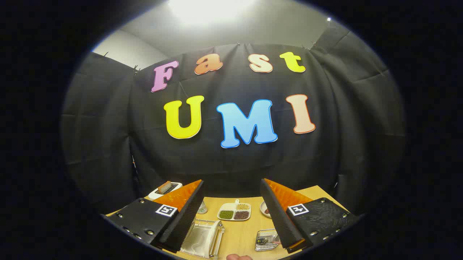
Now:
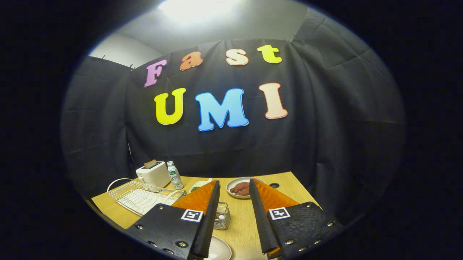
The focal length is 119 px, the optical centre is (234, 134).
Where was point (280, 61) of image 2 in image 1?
[304, 71]
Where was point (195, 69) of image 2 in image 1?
[214, 74]
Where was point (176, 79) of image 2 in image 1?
[190, 85]
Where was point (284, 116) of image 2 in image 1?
[311, 131]
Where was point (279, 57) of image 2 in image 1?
[303, 66]
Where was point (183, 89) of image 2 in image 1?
[201, 97]
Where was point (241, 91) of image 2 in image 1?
[269, 102]
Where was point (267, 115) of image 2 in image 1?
[295, 130]
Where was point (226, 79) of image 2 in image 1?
[250, 88]
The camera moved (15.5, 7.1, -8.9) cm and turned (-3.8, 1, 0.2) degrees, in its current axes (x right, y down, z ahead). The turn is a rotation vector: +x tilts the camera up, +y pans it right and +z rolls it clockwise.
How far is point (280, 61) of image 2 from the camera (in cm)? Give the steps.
Match in image 1: (304, 71)
Lens distortion: too large to triangulate
Estimated depth ≈ 74.1 cm
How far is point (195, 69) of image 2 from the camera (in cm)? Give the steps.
Match in image 1: (214, 74)
Lens distortion: too large to triangulate
Estimated depth ≈ 78.0 cm
